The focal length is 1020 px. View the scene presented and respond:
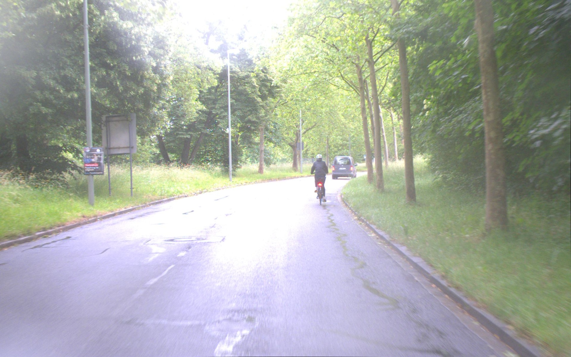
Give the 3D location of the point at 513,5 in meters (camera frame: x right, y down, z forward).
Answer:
(4.26, -3.11, 18.89)

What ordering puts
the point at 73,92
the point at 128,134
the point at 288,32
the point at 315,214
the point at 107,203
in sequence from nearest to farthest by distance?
1. the point at 315,214
2. the point at 107,203
3. the point at 73,92
4. the point at 128,134
5. the point at 288,32

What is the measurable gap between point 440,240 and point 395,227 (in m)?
4.62

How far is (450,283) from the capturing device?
12.1 m

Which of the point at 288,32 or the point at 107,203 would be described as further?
the point at 288,32

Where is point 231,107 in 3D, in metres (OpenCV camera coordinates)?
(-3.90, -5.03, 76.75)

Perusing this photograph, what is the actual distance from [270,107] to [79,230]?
2112 inches

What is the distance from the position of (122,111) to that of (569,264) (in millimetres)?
32229

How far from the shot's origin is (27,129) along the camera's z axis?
39.5m

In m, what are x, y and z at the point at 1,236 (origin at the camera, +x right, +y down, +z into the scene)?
(-5.37, 1.15, 19.37)

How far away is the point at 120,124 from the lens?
38683 mm

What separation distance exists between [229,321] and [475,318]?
2.47 m

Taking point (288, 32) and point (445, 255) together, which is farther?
point (288, 32)

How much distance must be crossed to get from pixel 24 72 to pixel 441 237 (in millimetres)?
21494

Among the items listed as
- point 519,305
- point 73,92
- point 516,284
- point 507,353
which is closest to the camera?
point 507,353

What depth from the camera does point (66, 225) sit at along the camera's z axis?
930 inches

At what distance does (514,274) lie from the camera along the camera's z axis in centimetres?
1150

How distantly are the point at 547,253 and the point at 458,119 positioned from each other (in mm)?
10888

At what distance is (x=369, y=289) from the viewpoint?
12386 millimetres

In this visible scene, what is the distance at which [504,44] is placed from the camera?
633 inches

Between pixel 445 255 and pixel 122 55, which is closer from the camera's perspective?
pixel 445 255

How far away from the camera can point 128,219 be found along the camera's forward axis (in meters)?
28.8

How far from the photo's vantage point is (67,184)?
1556 inches
